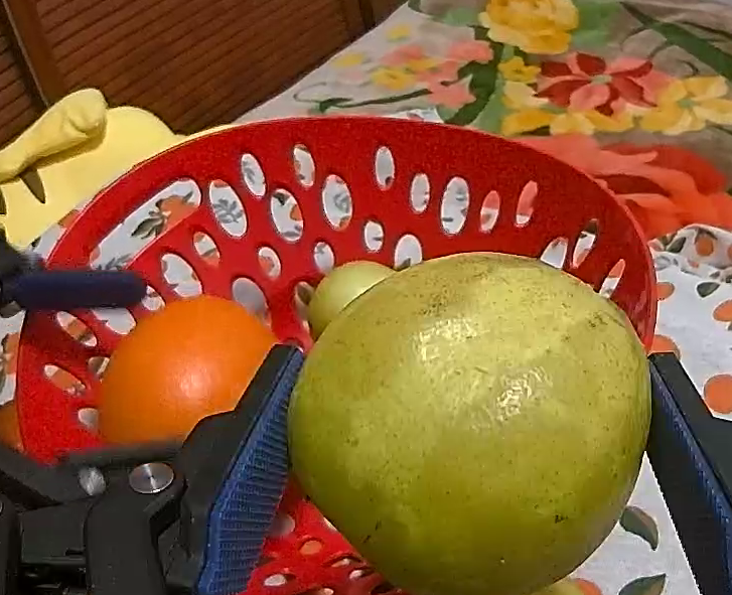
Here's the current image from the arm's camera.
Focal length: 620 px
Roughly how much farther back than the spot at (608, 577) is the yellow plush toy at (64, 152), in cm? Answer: 53.8 cm
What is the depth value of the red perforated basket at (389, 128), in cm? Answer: 29.3 cm
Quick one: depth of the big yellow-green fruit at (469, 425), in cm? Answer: 8.9 cm
